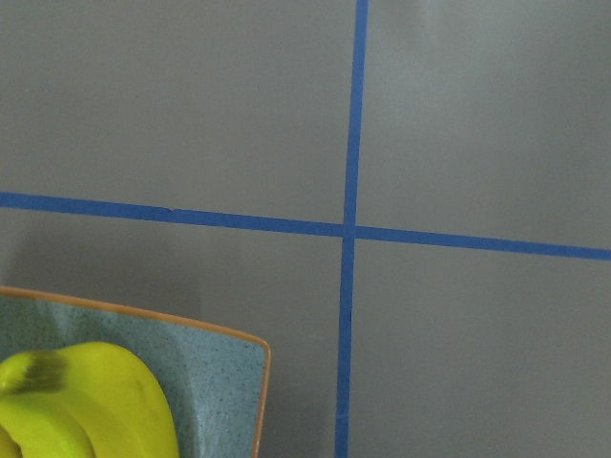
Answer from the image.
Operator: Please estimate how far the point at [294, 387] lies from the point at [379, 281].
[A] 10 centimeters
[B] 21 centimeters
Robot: A
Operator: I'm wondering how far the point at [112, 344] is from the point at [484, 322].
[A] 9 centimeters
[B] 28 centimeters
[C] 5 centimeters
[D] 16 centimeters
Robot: B
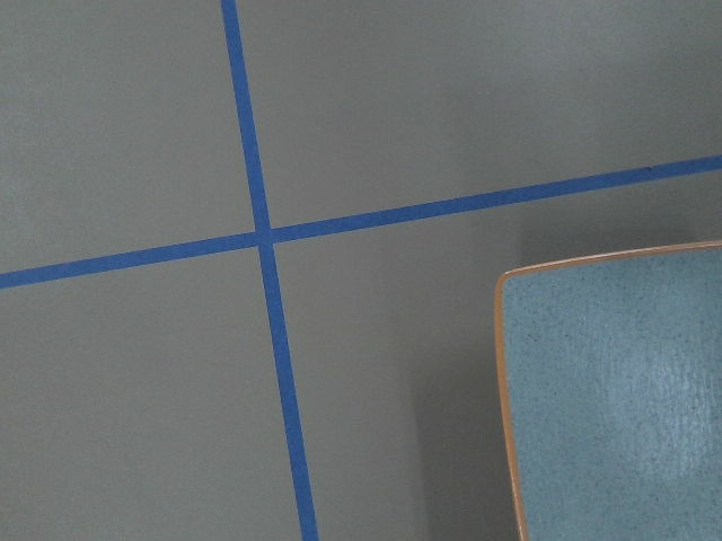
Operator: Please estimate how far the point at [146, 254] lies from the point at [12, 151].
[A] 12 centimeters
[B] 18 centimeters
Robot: A
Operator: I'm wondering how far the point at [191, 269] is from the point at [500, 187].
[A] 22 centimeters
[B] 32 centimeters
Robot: A
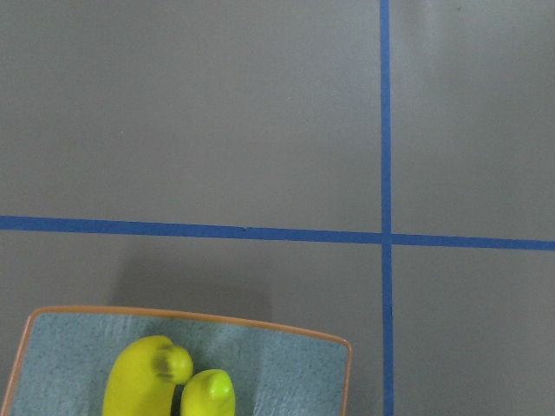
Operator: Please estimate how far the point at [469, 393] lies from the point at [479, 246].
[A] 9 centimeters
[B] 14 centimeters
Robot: B
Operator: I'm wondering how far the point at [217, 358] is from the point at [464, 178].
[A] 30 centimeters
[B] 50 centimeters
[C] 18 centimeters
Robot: A
